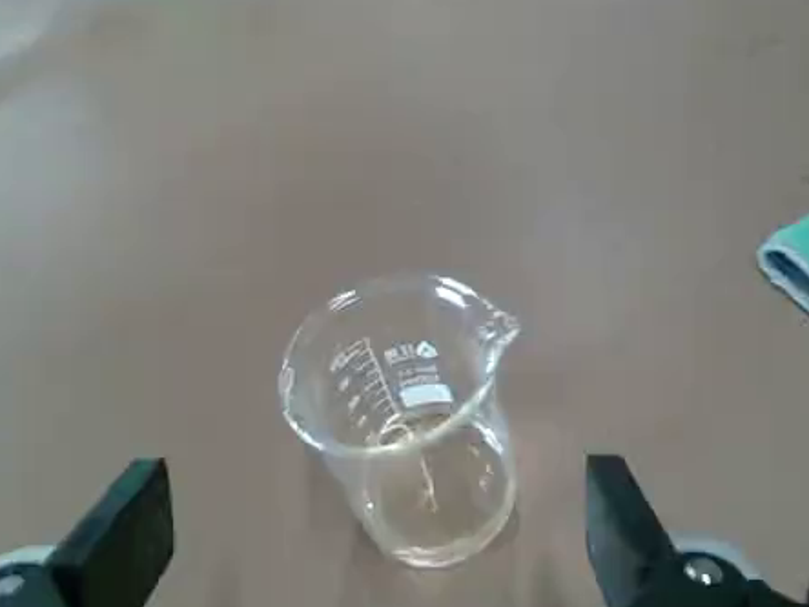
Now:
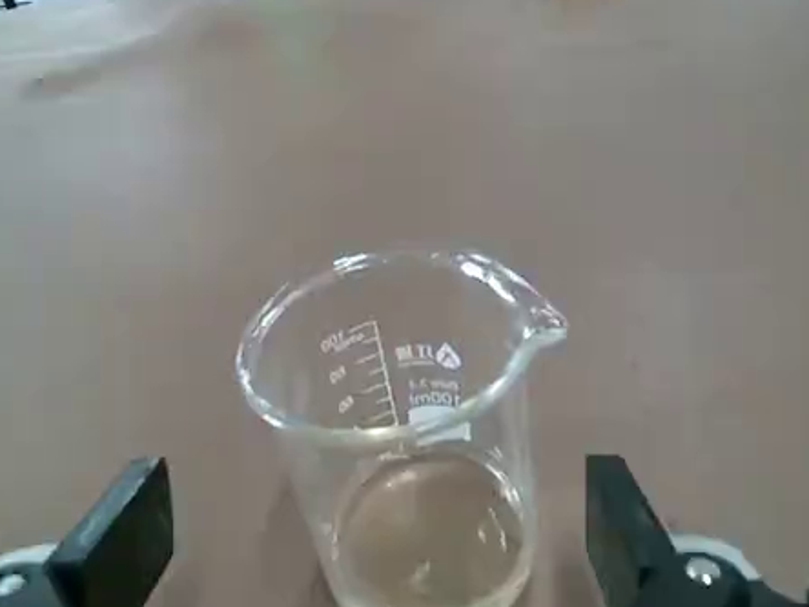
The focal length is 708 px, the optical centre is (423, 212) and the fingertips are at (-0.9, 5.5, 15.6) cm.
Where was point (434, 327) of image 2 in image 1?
[412, 332]
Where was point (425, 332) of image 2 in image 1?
[406, 337]
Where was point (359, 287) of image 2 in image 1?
[352, 316]
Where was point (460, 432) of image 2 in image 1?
[441, 397]
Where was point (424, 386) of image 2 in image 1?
[410, 373]
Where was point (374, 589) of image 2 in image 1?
[407, 535]
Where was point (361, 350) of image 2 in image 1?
[359, 361]
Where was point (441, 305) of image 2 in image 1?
[415, 316]
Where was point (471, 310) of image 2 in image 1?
[438, 317]
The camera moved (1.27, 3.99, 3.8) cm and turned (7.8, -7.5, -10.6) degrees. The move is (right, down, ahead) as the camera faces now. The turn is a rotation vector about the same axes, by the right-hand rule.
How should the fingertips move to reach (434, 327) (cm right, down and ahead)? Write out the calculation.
Same point in image 1: (412, 332)
Lens distortion: small
Corrected for the turn = (412, 332) rotated by (-7.8, 7.5, 10.6) degrees = (474, 439)
Shift in y = 439 - 327 = 112 px
Pixels from centre = 439 - 212 = 227 px
Depth = (focal length * move down - pixels from centre * move ahead) / shift = (708 * 3.99 - 227 * 3.8) / 112 = (2824.92 - 862.6) / 112 = 1962.32 / 112 = 17.5 cm
Right of the camera = (x - centre x) * depth / focal length = (434 - 423) * 17.5 / 708 = 0.3 cm
Down from the camera = (y - centre y) * depth / focal length = (327 - 212) * 17.5 / 708 = 2.8 cm
From the fingertips = (right, down, depth) - fingertips = (0.3, 2.8, 17.5) - (-0.9, 5.5, 15.6) = (1.2, -2.7, 1.9) cm
If I closed now, would that point be between the fingertips? no
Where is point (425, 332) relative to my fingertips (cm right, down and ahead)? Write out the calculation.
Same point in image 1: (406, 337)
Lens distortion: small
Corrected for the turn = (406, 337) rotated by (-7.8, 7.5, 10.6) degrees = (467, 443)
Shift in y = 443 - 332 = 111 px
Pixels from centre = 443 - 212 = 231 px
Depth = (focal length * move down - pixels from centre * move ahead) / shift = (708 * 3.99 - 231 * 3.8) / 111 = (2824.92 - 877.8) / 111 = 1947.12 / 111 = 17.5 cm
Right of the camera = (x - centre x) * depth / focal length = (425 - 423) * 17.5 / 708 = 0.0 cm
Down from the camera = (y - centre y) * depth / focal length = (332 - 212) * 17.5 / 708 = 3.0 cm
From the fingertips = (right, down, depth) - fingertips = (0.0, 3.0, 17.5) - (-0.9, 5.5, 15.6) = (0.9, -2.5, 1.9) cm
If I closed now, would that point be between the fingertips? no
